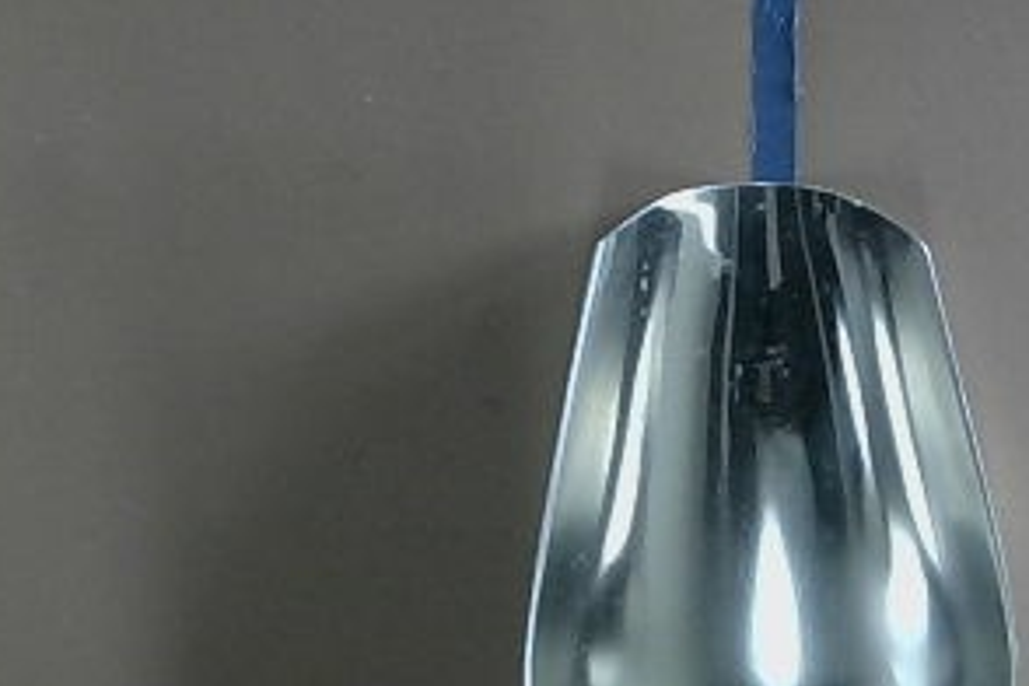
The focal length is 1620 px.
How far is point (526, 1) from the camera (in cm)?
35.5
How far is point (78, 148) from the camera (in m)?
0.358
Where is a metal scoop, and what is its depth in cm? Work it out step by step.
Location: (771, 652)
Edges: (535, 607), (1012, 655)
Apparent size = √((1012 - 535)² + (655 - 607)²) = 479 px
Physical size ≈ 9.6 cm
Distance = focal length · physical size / apparent size = 1620 · 9.6 / 479 = 32.5 cm
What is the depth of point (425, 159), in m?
0.357
